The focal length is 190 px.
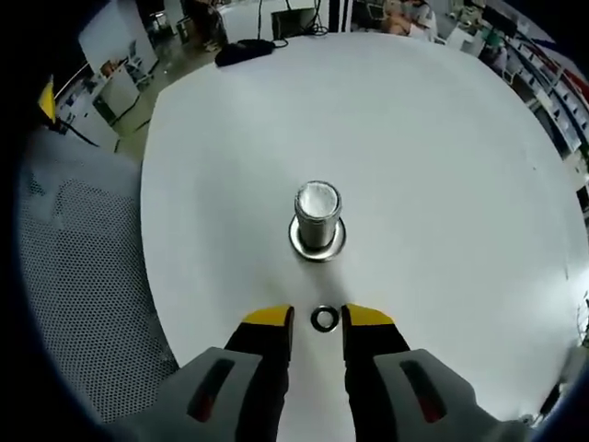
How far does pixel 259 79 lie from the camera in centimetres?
22.2

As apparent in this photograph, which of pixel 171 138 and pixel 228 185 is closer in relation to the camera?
pixel 228 185

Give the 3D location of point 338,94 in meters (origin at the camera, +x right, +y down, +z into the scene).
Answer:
(0.038, -0.157, 0.202)

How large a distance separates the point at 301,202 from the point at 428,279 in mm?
125

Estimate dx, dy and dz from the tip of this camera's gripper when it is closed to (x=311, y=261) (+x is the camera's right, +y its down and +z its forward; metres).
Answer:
(-0.009, -0.028, 0.002)

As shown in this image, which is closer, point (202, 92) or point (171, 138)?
point (171, 138)

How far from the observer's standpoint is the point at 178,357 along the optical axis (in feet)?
0.37

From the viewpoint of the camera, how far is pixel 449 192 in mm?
155

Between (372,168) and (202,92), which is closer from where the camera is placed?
(372,168)

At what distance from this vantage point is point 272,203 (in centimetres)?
15.5

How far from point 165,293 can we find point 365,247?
178 mm

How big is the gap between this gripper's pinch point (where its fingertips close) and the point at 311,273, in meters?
0.02

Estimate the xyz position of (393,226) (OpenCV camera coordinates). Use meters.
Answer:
(0.069, 0.005, 0.146)

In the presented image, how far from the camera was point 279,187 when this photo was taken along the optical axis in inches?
6.29

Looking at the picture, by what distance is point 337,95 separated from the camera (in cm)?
20.1

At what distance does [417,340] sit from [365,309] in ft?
0.24

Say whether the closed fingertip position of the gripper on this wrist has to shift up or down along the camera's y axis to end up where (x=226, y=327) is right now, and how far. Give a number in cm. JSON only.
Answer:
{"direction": "down", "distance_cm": 2.6}

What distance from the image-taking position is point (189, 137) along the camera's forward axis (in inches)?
7.43

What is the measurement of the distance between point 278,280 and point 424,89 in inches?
13.31

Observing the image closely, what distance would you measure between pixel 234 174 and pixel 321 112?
0.376 feet

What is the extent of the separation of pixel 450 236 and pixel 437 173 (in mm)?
66

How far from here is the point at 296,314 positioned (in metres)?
0.13

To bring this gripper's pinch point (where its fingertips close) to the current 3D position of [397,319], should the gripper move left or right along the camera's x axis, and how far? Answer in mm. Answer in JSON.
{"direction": "right", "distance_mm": 56}

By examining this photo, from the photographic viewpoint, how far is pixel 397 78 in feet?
0.73

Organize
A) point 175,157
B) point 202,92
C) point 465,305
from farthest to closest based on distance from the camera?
point 202,92
point 175,157
point 465,305

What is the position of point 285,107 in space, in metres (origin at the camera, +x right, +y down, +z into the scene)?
(-0.025, -0.130, 0.195)

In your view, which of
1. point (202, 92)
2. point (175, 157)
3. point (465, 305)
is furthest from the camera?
point (202, 92)
